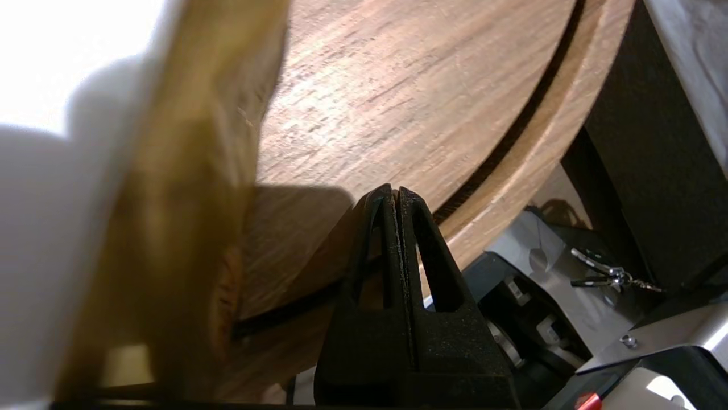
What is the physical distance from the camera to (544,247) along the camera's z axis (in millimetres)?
479

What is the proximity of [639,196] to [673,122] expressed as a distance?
0.15 m

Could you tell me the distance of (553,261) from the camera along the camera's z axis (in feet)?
1.57

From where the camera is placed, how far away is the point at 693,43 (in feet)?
1.37

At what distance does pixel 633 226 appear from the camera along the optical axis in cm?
63.7

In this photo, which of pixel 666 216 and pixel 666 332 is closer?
pixel 666 332

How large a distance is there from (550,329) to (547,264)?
0.427ft

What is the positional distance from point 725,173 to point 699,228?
0.10 metres

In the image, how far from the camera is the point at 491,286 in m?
0.50

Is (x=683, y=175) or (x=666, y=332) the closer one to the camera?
(x=666, y=332)

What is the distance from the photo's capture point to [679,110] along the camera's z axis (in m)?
0.47

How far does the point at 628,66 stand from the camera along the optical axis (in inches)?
20.07

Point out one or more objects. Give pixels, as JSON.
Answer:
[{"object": "golden packet", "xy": [171, 199]}]

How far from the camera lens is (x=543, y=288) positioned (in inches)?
18.75

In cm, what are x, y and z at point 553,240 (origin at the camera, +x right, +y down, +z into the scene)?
(24.9, 3.8, 48.4)

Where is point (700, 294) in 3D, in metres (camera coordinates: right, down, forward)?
(0.269, 0.067, 0.293)

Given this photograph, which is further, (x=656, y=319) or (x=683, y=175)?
(x=683, y=175)

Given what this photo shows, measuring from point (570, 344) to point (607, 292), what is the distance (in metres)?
0.09
